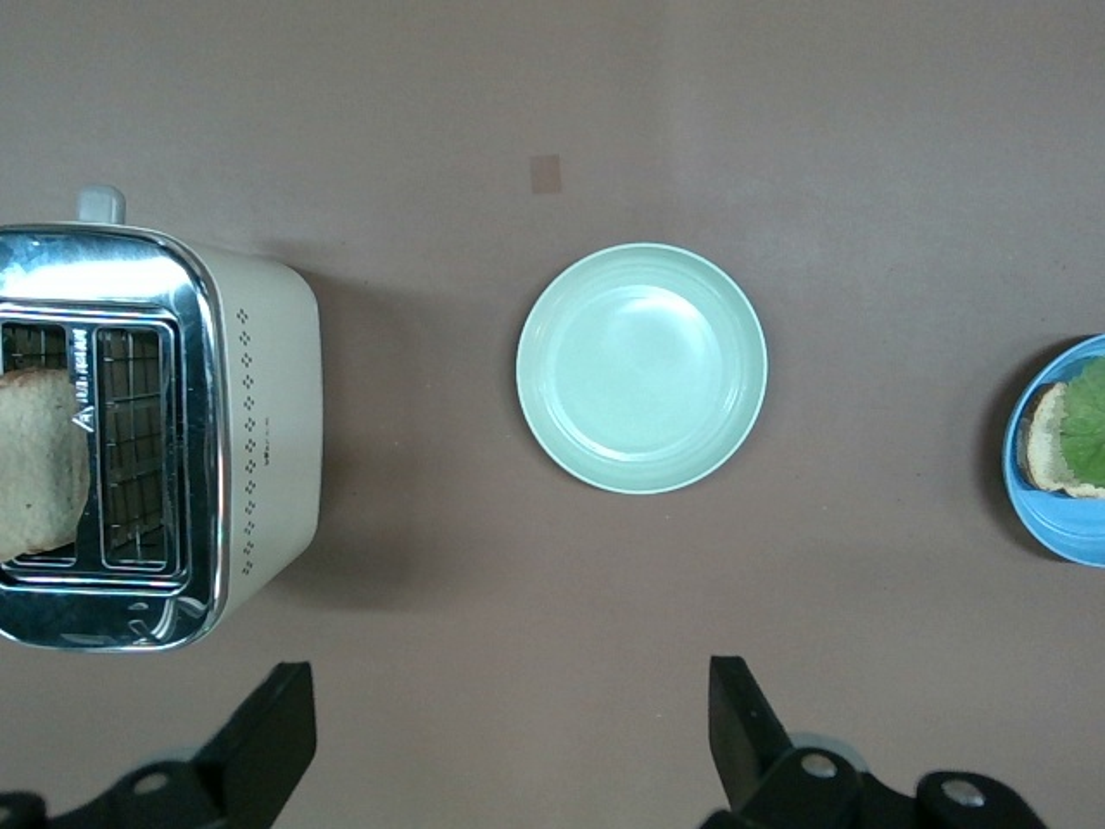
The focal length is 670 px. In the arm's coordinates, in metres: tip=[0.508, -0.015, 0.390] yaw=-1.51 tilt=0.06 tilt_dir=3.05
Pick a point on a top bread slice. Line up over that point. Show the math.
Top bread slice: at (44, 448)
Going straight down, the gripper lands at: (549, 432)
Error right in the image ≈ -0.279 m
Error up in the image ≈ 0.022 m (measured parallel to the ground, though from here the point appears below the landing spot)
Image right, in the arm's axes = (cos(yaw), sin(yaw)) = (cos(-1.51), sin(-1.51)) = (0.061, -0.998)
Image up, in the arm's axes = (-sin(yaw), cos(yaw)) = (0.998, 0.061)
Move = error right * image right + error up * image up = -0.279 * (0.061, -0.998) + 0.022 * (0.998, 0.061) = (0.005, 0.280) m
Goal = tip + move = (0.508, -0.015) + (0.005, 0.280) = (0.513, 0.265) m
Distance to move = sqrt(0.005^2 + 0.280^2) = 0.280 m
Lined up before moving (within 0.02 m)? 0.280 >= 0.02, so no
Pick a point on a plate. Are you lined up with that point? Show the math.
Plate: at (643, 353)
Going straight down, the gripper lands at: (549, 432)
Error right in the image ≈ 0.077 m
Error up in the image ≈ 0.062 m
Image right, in the arm's axes = (cos(yaw), sin(yaw)) = (cos(-1.51), sin(-1.51)) = (0.061, -0.998)
Image up, in the arm's axes = (-sin(yaw), cos(yaw)) = (0.998, 0.061)
Move = error right * image right + error up * image up = 0.077 * (0.061, -0.998) + 0.062 * (0.998, 0.061) = (0.067, -0.073) m
Goal = tip + move = (0.508, -0.015) + (0.067, -0.073) = (0.575, -0.088) m
Distance to move = sqrt(0.067^2 + (-0.073)^2) = 0.099 m
Lined up (within 0.02 m)? 0.099 >= 0.02, so no
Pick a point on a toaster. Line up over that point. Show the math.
Toaster: at (185, 344)
Going straight down, the gripper lands at: (549, 432)
Error right in the image ≈ -0.197 m
Error up in the image ≈ 0.078 m
Image right, in the arm's axes = (cos(yaw), sin(yaw)) = (cos(-1.51), sin(-1.51)) = (0.061, -0.998)
Image up, in the arm's axes = (-sin(yaw), cos(yaw)) = (0.998, 0.061)
Move = error right * image right + error up * image up = -0.197 * (0.061, -0.998) + 0.078 * (0.998, 0.061) = (0.066, 0.201) m
Goal = tip + move = (0.508, -0.015) + (0.066, 0.201) = (0.574, 0.186) m
Distance to move = sqrt(0.066^2 + 0.201^2) = 0.212 m
Lined up before moving (within 0.02 m)? 0.212 >= 0.02, so no
